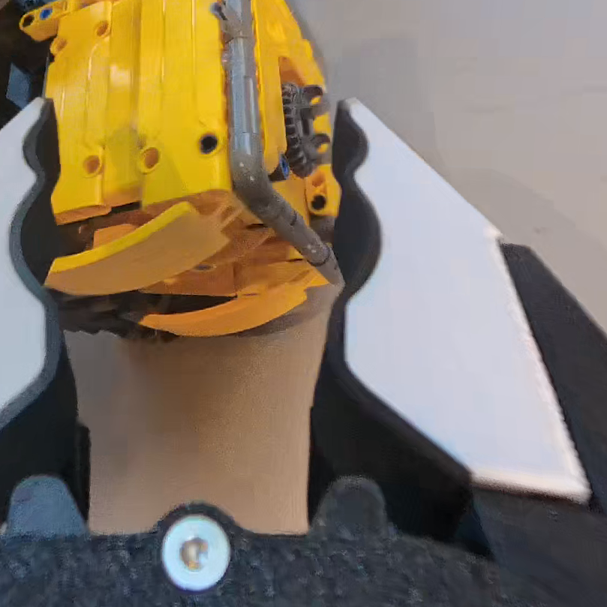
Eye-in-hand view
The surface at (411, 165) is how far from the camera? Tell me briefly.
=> Along the camera's viewing axis, the surface at (411, 165) is 11.1 cm out.
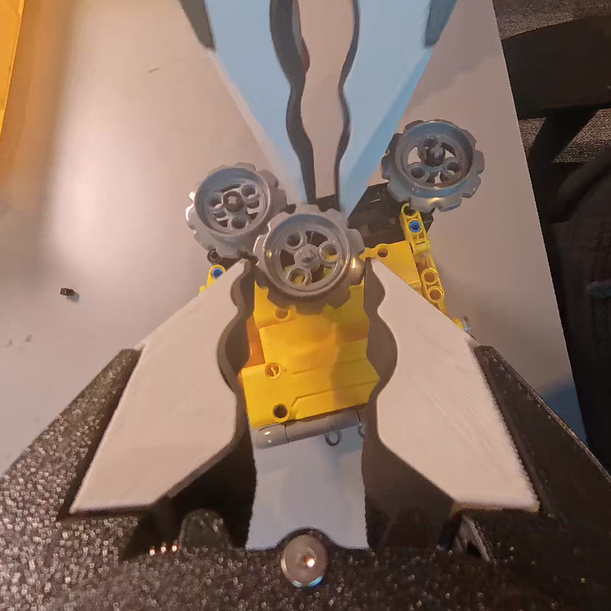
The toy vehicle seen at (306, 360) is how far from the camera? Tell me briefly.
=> Along the camera's viewing axis, the toy vehicle seen at (306, 360) is 15.6 cm out.
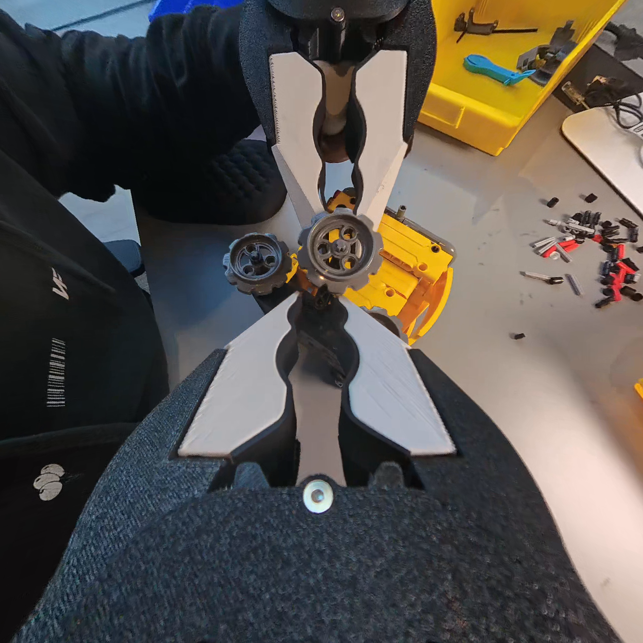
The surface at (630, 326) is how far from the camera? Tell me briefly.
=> Along the camera's viewing axis, the surface at (630, 326) is 25.5 cm out.
